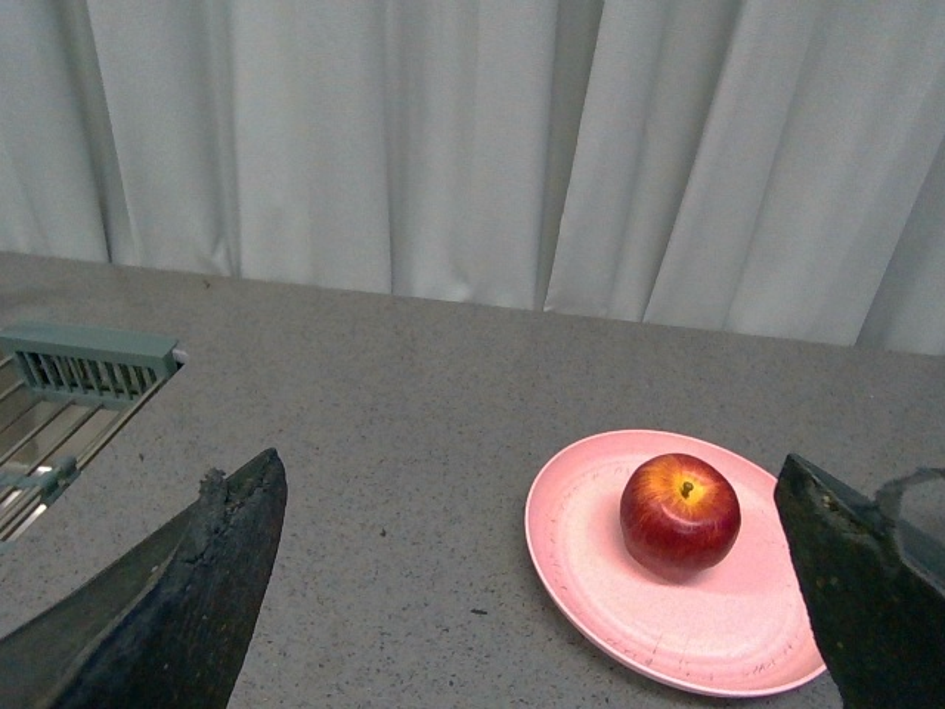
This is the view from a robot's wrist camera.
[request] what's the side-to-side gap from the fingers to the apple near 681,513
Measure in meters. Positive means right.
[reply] 0.128
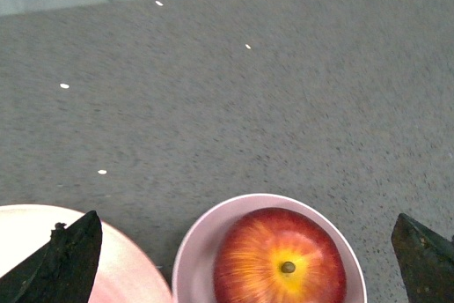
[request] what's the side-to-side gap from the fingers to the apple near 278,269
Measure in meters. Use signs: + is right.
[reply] 0.027
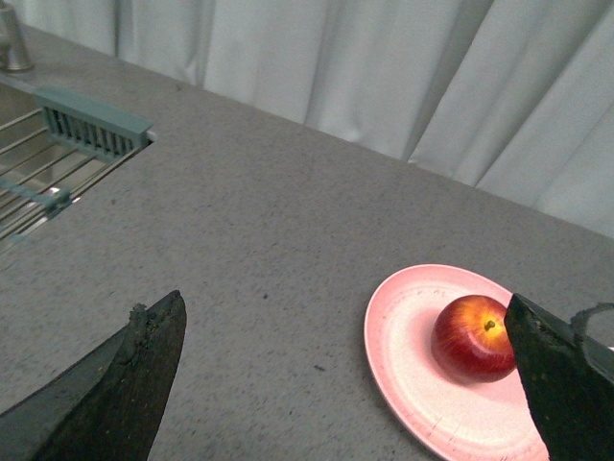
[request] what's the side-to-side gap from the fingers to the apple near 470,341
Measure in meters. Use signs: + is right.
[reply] 0.136
